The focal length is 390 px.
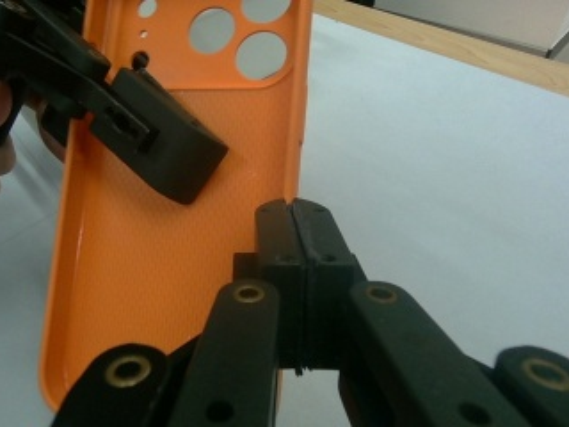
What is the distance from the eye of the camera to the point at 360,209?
0.291 metres

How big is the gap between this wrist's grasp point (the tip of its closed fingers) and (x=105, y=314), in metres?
0.060

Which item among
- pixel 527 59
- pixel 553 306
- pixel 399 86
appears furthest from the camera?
pixel 527 59

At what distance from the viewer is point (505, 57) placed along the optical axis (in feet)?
1.502

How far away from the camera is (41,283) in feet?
0.845

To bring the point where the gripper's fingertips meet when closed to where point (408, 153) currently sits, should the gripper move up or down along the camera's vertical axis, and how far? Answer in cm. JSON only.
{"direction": "up", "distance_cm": 5.6}

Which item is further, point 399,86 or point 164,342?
point 399,86

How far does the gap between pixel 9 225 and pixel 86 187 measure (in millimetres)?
194

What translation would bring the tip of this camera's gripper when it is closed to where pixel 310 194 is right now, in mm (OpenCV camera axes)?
(20, -21, 190)

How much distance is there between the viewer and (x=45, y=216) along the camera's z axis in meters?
0.296

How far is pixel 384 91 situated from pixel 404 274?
0.209m

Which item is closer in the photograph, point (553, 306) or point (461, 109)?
point (553, 306)

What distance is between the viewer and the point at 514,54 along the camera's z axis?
0.462 m

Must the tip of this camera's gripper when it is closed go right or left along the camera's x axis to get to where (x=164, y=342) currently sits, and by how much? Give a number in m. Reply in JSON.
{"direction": "left", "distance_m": 0.034}

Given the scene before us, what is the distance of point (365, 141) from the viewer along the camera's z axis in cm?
34.0

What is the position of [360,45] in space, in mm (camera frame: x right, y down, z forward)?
(86, -194, 452)

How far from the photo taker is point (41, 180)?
324mm

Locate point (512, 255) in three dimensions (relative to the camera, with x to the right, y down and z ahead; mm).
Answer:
(147, 27, 261)

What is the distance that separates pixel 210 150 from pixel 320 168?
20.3 cm

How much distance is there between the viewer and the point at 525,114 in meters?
0.355

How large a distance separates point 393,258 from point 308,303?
0.664 ft

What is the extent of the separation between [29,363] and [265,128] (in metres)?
0.207

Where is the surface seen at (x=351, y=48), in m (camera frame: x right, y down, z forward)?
(0.075, -0.188, 0.447)

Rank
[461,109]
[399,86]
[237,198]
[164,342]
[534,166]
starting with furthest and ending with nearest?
1. [399,86]
2. [461,109]
3. [534,166]
4. [237,198]
5. [164,342]

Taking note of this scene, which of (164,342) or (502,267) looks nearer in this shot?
(164,342)

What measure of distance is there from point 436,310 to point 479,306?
25mm

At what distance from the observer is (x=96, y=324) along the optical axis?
0.116m
